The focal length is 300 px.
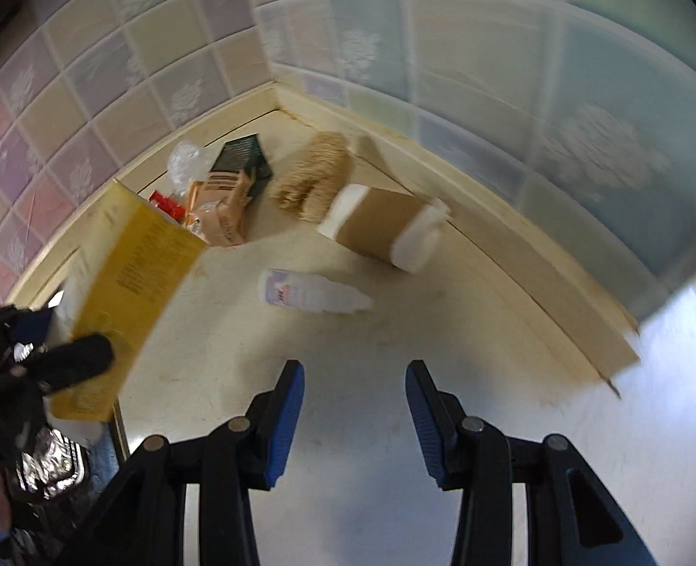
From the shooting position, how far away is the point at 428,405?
85 millimetres

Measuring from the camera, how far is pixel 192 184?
0.809 ft

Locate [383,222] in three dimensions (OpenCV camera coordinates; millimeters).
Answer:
(23, -39, 189)

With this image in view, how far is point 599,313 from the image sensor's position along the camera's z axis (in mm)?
128

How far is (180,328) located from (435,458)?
21.6 cm

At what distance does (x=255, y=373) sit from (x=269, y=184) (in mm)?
192

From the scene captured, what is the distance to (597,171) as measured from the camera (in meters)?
0.097

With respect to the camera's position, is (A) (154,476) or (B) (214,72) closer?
(A) (154,476)

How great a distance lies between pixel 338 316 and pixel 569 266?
152 mm

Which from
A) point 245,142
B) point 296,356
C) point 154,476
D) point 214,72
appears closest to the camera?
point 154,476

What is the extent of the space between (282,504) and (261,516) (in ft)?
0.058

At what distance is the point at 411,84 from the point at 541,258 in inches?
5.80

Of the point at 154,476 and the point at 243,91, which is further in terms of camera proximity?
the point at 243,91

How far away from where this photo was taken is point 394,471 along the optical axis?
140 millimetres

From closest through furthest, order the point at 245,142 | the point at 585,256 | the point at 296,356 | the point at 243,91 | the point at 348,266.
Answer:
the point at 585,256 → the point at 296,356 → the point at 348,266 → the point at 245,142 → the point at 243,91

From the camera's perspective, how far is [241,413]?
17.1 cm

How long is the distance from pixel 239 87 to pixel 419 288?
39.0 cm

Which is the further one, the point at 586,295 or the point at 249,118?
the point at 249,118

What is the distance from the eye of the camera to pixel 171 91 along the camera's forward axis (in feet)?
0.960

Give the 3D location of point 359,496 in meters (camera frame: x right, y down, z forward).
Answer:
(0.006, 0.119, 0.135)

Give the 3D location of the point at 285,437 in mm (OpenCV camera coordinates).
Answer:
(-19, 47, 80)

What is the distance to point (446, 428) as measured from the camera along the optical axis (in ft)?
0.237

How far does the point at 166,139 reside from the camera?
33.7 cm
